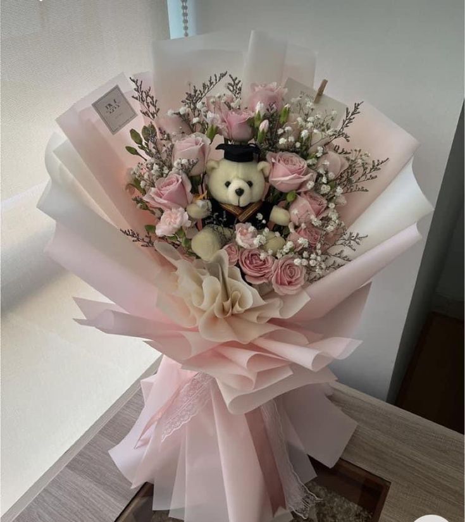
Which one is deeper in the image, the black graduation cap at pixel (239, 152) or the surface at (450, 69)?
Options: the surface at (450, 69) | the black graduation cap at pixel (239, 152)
the surface at (450, 69)
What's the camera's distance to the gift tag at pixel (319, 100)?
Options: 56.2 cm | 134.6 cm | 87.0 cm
87.0 cm
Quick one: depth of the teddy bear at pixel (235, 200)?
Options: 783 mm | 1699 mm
783 mm
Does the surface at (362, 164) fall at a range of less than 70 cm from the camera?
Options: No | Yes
No
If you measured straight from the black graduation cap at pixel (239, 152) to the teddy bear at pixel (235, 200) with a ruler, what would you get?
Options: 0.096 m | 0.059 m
0.059 m
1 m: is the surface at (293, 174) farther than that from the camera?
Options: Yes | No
No
